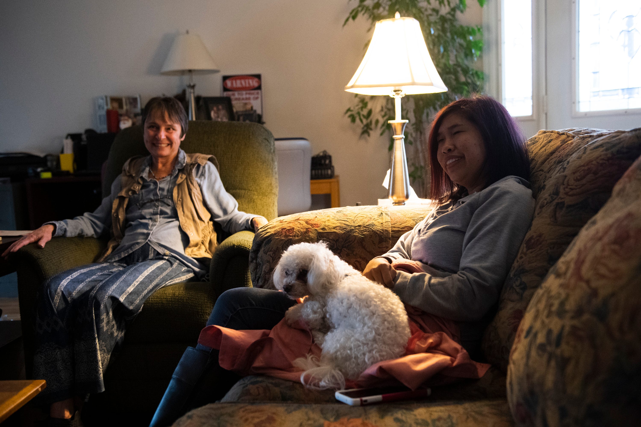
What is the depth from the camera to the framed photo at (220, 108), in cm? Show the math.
Opposite edges: (205, 108), (232, 108)
True span parallel to the image plane ≈ 20.7 cm
Span in pixels = 232 - 205 = 27 px
Focal length ≈ 480 px
Depth = focal length * true span / span in pixels = 480 * 20.7 / 27 = 368.0 cm
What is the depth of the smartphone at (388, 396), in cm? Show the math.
Opposite edges: (335, 397), (430, 393)
True span parallel to the image plane ≈ 17.2 cm
Span in pixels = sqrt((430 - 335)^2 + (397 - 393)^2) = 95 px
Depth = focal length * true span / span in pixels = 480 * 17.2 / 95 = 86.9 cm
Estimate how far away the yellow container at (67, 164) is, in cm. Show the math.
Opposite edges: (71, 153), (71, 173)
True span parallel to the image plane ≈ 15.2 cm
Span in pixels = 173 - 153 = 20 px
Depth = focal length * true span / span in pixels = 480 * 15.2 / 20 = 364.8 cm
